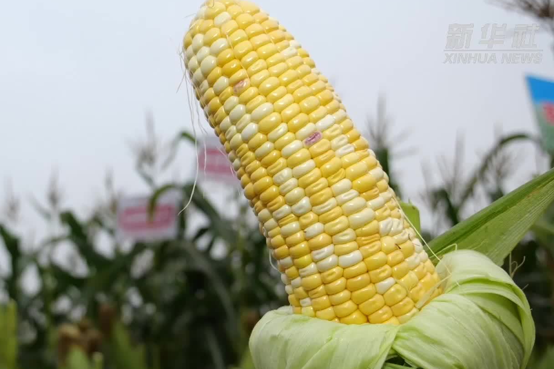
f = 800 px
estimated width of the corn cob at (x=305, y=170) = 5.9 cm
estimated depth of the corn cob at (x=305, y=170) = 36.0 cm
